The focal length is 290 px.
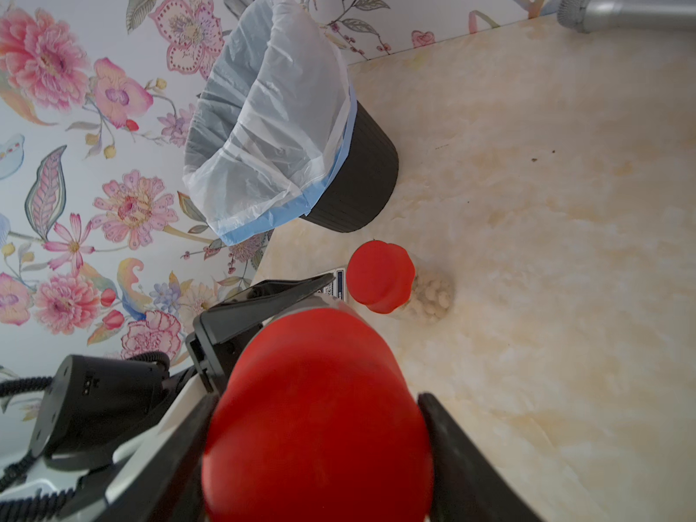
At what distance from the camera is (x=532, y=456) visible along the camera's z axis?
0.983 ft

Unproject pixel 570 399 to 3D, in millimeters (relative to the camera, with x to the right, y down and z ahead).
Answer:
(199, 117, 294)

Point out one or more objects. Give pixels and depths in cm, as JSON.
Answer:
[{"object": "red lid", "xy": [380, 275], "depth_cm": 30.4}]

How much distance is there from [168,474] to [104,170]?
0.65 meters

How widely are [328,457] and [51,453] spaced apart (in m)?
0.19

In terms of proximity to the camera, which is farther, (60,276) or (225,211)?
(60,276)

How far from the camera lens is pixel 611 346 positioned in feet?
0.94

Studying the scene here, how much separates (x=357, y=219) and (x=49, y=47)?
0.57 metres

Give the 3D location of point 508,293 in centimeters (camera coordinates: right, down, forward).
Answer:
(17.4, 3.2, 34.7)

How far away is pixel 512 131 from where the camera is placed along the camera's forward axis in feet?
1.28

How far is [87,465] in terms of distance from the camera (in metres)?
0.15

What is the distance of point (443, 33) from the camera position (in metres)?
0.49

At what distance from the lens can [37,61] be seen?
40.6 cm

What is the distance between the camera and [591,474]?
27.4 cm

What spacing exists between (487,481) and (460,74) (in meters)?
0.52

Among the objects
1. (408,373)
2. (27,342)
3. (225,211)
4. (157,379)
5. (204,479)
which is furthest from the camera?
(27,342)

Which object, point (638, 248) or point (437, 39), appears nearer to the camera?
point (638, 248)

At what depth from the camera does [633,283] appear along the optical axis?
0.29m
